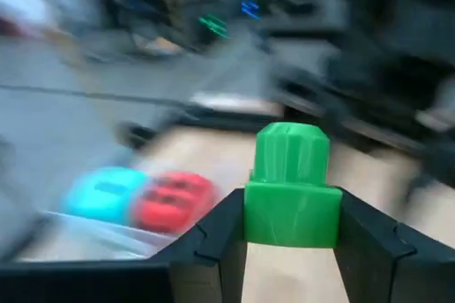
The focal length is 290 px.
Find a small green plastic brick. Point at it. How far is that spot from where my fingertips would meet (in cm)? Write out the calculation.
Where the fingertips would meet: at (284, 197), depth: about 11.0 cm
Small green plastic brick: at (291, 193), depth: about 8.9 cm
Ahead = object depth - fingertip depth = 8.9 - 11.0 = -2.1 cm
Right of the fingertips: about 0.0 cm
Down from the fingertips: about -0.5 cm
Distance = sqrt(ahead^2 + right^2 + down^2) = sqrt((-2.1)^2 + 0.0^2 + (-0.5)^2) = 2.2 cm
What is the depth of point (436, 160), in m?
0.18
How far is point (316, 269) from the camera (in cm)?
31.4
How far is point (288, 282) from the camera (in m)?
0.30
